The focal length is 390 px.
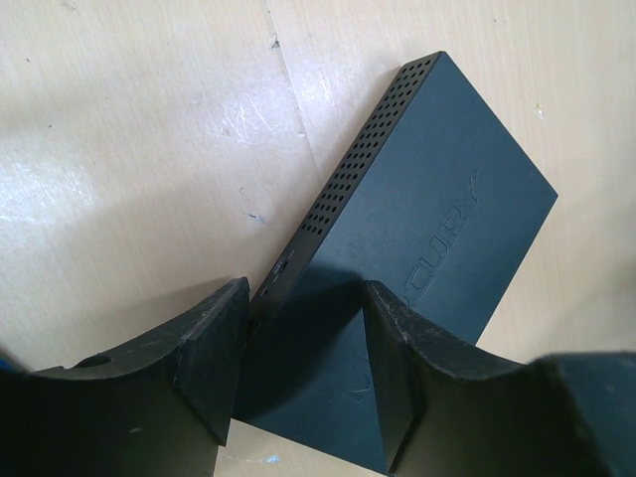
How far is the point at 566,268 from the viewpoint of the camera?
0.246 meters

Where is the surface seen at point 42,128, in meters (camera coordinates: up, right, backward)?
(0.036, -0.086, -0.119)

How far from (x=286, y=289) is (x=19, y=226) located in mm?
87

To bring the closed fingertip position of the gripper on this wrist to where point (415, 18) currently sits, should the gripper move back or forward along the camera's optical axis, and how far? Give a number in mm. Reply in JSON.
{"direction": "forward", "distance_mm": 19}

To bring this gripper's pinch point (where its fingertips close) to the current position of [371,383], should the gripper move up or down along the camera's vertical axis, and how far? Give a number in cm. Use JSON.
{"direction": "down", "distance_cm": 4.1}

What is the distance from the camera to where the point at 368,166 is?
0.145 m

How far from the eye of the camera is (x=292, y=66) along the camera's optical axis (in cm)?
14.9

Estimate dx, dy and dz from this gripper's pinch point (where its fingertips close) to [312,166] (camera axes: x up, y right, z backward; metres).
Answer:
(0.048, 0.002, -0.010)

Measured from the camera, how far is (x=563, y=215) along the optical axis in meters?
0.235

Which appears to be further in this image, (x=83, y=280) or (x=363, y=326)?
(x=363, y=326)

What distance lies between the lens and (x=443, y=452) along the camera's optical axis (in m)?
0.060

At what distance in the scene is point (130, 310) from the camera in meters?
0.139

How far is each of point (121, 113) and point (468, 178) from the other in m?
0.134

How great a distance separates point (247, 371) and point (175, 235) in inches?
2.18

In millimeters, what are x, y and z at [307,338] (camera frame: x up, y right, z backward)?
(-35, -5, -143)

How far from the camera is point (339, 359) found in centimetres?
15.1

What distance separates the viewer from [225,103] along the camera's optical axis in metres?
0.140

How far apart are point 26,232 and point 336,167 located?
0.367ft

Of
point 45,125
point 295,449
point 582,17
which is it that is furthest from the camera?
point 582,17

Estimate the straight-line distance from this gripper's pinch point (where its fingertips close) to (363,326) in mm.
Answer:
28

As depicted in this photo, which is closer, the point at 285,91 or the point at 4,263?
the point at 4,263

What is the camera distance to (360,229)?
0.145m

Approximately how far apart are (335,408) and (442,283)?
68mm

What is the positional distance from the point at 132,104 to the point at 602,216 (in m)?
0.279

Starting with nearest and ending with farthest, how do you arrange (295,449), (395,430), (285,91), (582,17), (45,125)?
(395,430) < (45,125) < (285,91) < (295,449) < (582,17)

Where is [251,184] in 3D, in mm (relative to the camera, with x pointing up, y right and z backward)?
(23, -27, -150)
